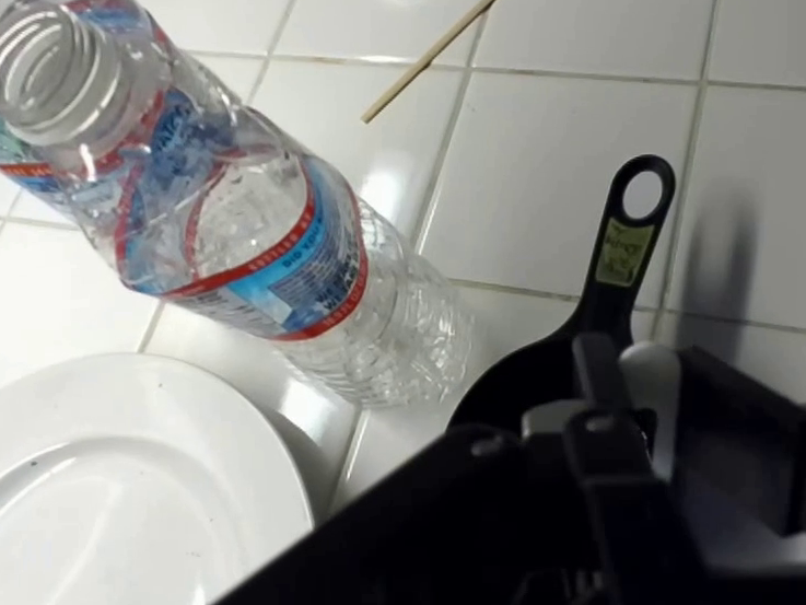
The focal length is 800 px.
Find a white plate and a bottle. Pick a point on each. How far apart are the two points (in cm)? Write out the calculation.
White plate: at (103, 497), depth ≈ 32.6 cm
Bottle: at (230, 227), depth ≈ 19.2 cm
Difference across the image ≈ 13.9 cm
Depth difference = 32.6 − 19.2 = 13.4 cm
Straight-line distance = √(difference across the image² + depth difference²) = √(13.9² + 13.4²) = 19.3 cm
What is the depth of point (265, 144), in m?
0.191
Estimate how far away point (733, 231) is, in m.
0.325
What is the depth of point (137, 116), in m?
0.170
